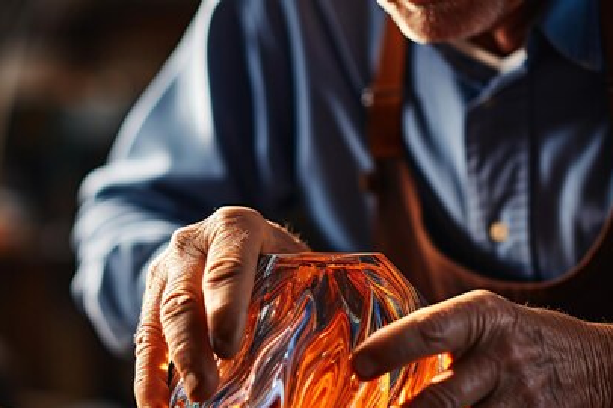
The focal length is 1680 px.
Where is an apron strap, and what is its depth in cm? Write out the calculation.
Location: (387, 95)
Endpoints: (382, 157), (393, 21)
Size in pixels = √((393 - 382)² + (157 - 21)²) = 136 px
Real size ≈ 10.7 cm
Distance from the camera = focal length × real size / size in pixels = 1680 × 10.7 / 136 = 132.2 cm
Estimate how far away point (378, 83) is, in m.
1.328
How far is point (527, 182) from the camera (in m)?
1.249
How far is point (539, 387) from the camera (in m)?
0.929
